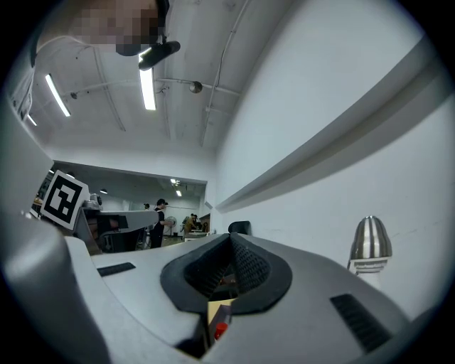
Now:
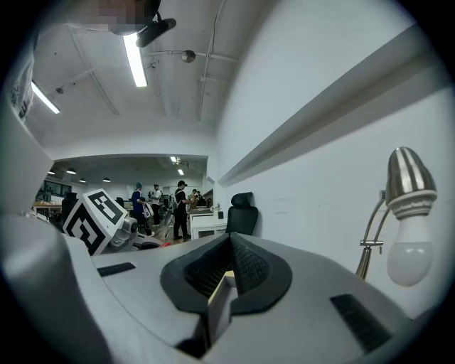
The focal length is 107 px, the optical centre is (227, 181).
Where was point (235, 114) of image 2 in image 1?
[236, 145]
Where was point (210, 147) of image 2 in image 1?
[209, 173]
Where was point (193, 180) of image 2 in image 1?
[190, 202]
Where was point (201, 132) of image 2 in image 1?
[202, 158]
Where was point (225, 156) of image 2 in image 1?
[224, 183]
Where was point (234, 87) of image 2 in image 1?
[236, 119]
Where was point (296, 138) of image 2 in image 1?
[292, 174]
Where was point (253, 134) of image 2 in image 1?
[252, 167]
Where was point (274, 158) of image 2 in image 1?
[270, 190]
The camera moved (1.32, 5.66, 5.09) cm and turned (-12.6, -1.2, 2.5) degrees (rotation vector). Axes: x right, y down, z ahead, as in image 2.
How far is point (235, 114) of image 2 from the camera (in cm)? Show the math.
Match in image 1: (236, 145)
Lens distortion: too large to triangulate
Depth by eye ≈ 128.2 cm
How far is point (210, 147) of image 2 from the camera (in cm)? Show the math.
Match in image 1: (209, 173)
Lens distortion: small
With the camera's turn undone = (209, 173) rotated by (12.6, 1.2, -2.5) degrees = (210, 149)
Disparity in y = 149 − 147 = 2 px, too small to triangulate
Depth by eye ≈ 262.7 cm
